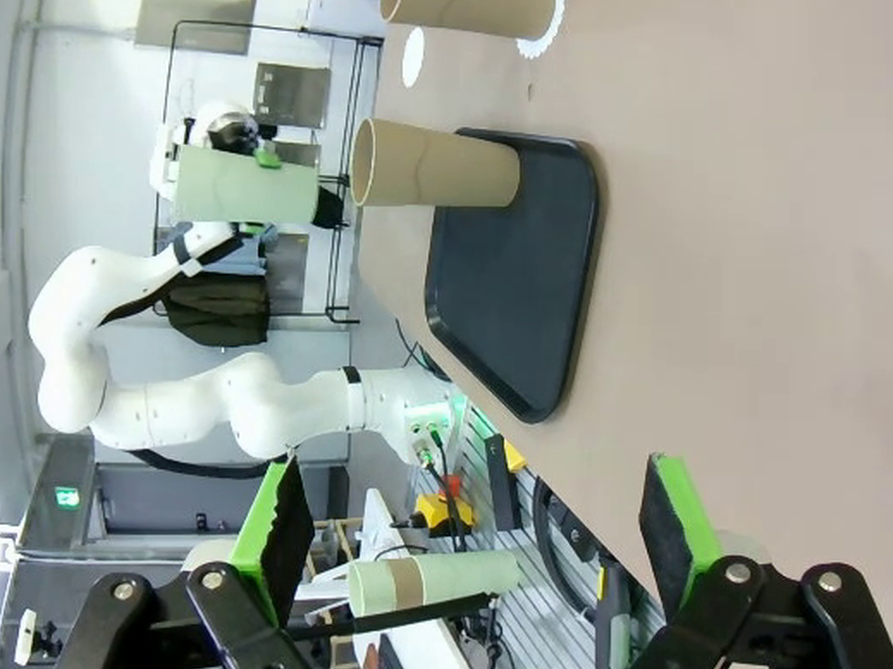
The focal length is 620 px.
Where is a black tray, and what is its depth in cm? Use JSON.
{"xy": [506, 276], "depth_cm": 64.5}
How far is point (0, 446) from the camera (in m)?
3.263
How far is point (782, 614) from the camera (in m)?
0.093
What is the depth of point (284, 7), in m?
3.834
